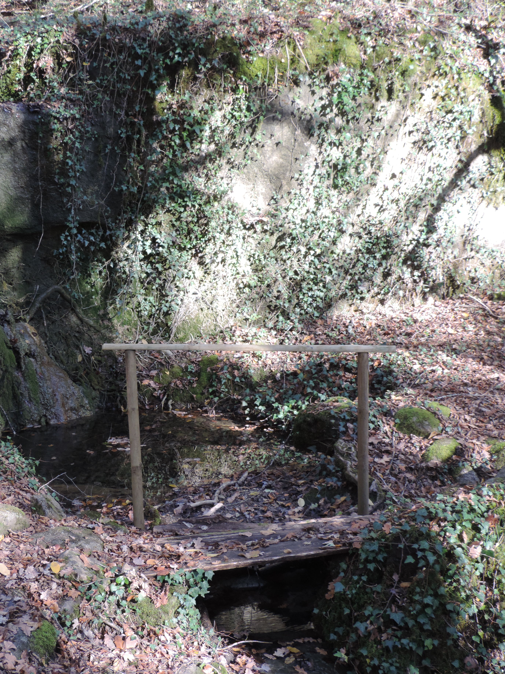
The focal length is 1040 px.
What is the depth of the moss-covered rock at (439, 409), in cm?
748.8
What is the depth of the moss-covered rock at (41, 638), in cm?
408.9
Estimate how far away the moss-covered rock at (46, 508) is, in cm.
616.0
